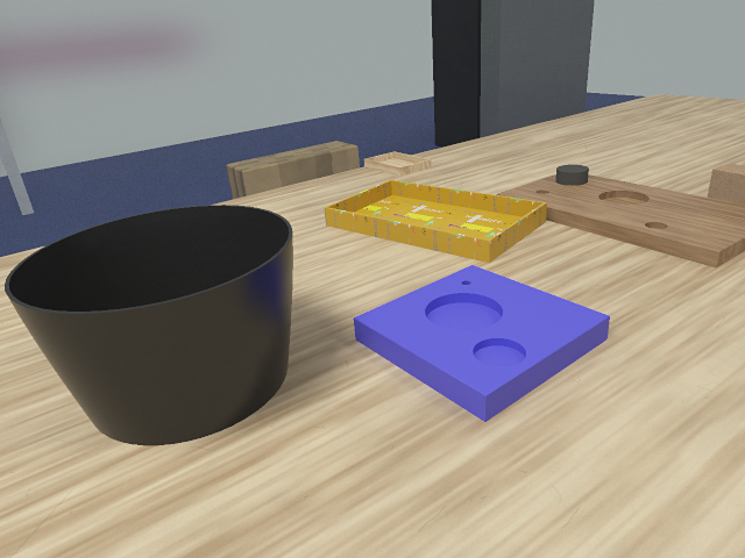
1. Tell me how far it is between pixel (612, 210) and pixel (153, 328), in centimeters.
37.5
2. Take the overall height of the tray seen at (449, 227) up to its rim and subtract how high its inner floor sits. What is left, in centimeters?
1.6
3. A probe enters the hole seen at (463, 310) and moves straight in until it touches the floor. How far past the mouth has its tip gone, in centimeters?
0.7
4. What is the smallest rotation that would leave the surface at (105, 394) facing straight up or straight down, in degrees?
79
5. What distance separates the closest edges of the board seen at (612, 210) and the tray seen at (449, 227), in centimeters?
0.4
